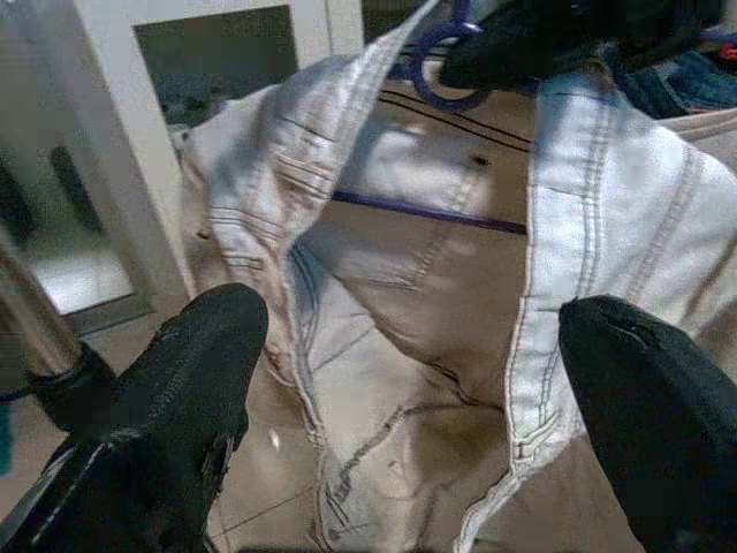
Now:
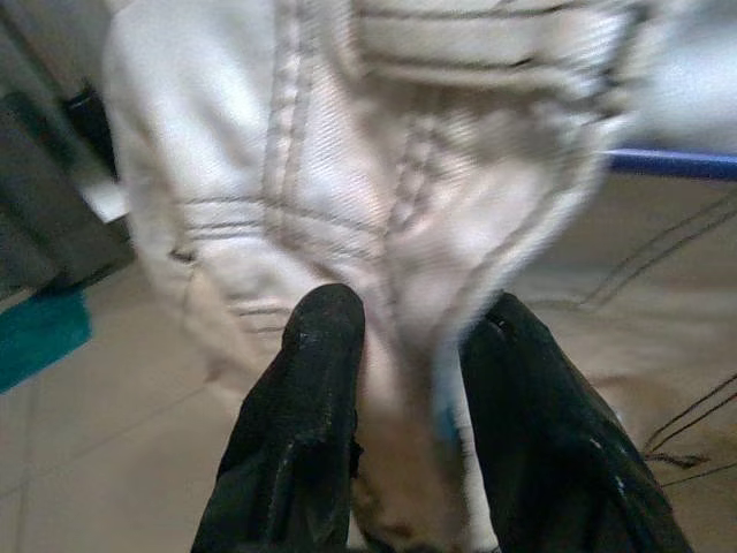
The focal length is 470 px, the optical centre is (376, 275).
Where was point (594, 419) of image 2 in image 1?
on the gripper
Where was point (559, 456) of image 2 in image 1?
on the gripper
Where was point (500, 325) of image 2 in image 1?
on the gripper
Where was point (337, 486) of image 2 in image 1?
on the gripper
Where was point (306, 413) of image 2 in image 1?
on the gripper
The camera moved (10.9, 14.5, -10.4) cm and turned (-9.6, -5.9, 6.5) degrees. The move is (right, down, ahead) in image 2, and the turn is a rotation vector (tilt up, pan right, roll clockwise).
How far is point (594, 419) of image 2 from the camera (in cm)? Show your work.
In image 1: it moves with the camera, so can't triangulate
Estimated depth ≈ 6.1 cm
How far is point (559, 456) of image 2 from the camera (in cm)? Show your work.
In image 1: it moves with the camera, so can't triangulate
Estimated depth ≈ 6.2 cm
